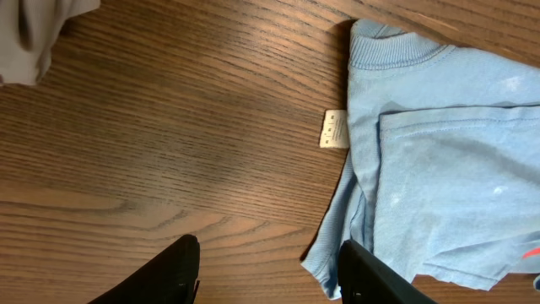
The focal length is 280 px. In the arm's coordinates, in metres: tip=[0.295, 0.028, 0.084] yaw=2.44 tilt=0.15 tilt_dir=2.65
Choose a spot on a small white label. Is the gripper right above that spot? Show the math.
Small white label: at (334, 131)
Where the gripper would land: (249, 145)
Error right in the image ≈ 0.057 m
Error up in the image ≈ 0.007 m
Image right, in the arm's axes = (cos(yaw), sin(yaw)) = (cos(2.44), sin(2.44)) = (-0.764, 0.645)
Image up, in the arm's axes = (-sin(yaw), cos(yaw)) = (-0.645, -0.764)
Move = error right × image right + error up × image up = 0.057 × (-0.764, 0.645) + 0.007 × (-0.645, -0.764) = (-0.048, 0.031) m
New position = tip + move = (0.295, 0.028) + (-0.048, 0.031) = (0.247, 0.059) m
Length of the move = √((-0.048)² + 0.031²) = 0.057 m
Lined up (within 0.02 m)? 0.057 ≥ 0.02, so no
